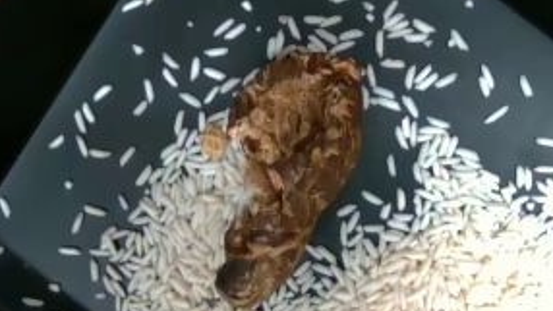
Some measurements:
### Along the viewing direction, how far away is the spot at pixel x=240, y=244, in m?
0.155 meters

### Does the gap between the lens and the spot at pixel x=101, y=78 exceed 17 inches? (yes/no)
no

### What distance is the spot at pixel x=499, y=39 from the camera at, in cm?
16.7 centimeters

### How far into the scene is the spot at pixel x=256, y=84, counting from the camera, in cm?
16.0 centimeters

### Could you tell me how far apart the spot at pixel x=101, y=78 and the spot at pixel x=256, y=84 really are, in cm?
5.2 centimeters

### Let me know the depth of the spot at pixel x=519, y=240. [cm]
17.2 centimeters

